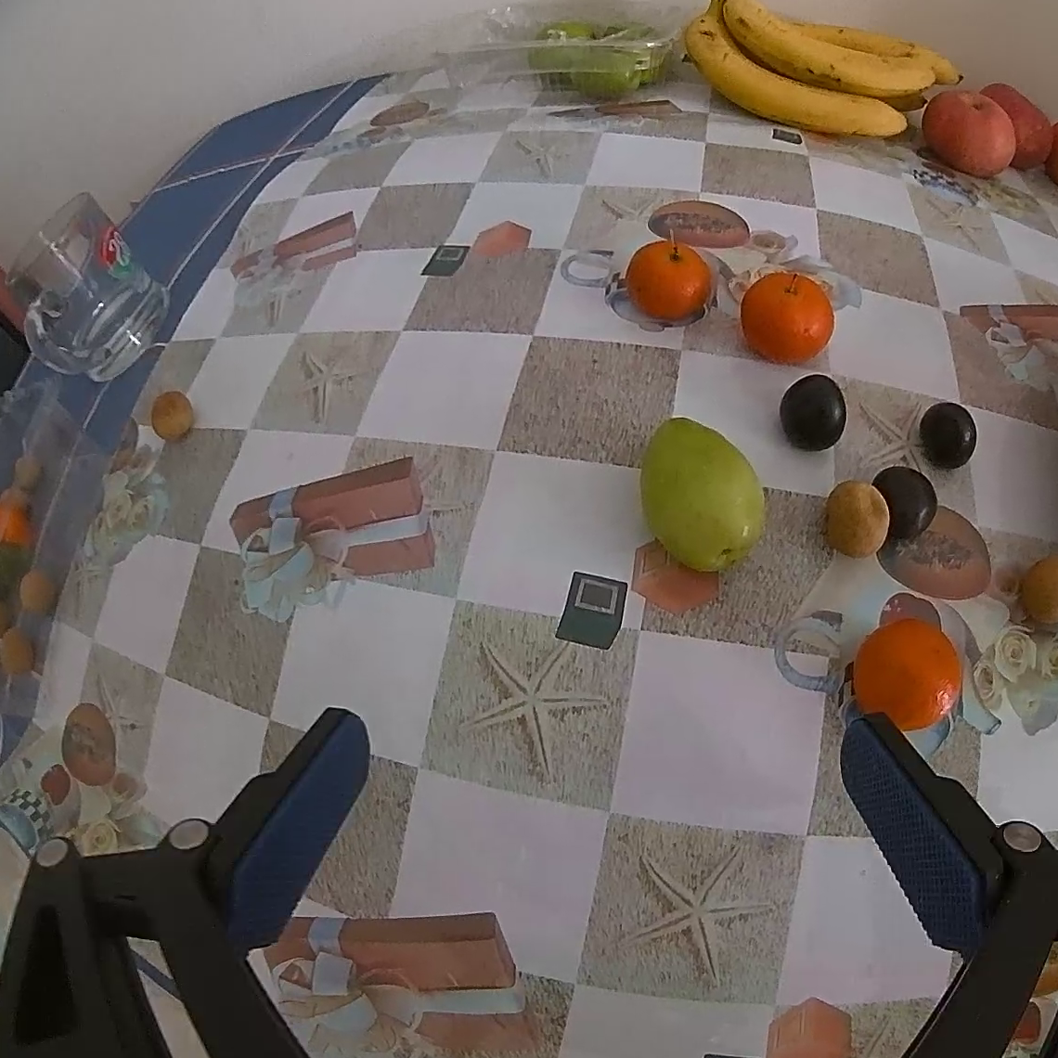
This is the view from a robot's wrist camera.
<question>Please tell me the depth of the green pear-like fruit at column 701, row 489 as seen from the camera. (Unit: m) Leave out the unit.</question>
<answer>0.175</answer>
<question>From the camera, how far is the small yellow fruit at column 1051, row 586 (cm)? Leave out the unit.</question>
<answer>16.9</answer>
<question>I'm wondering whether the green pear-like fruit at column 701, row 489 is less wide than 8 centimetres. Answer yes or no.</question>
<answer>yes</answer>
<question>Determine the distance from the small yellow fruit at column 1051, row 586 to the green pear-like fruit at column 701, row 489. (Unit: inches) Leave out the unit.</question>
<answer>5.8</answer>
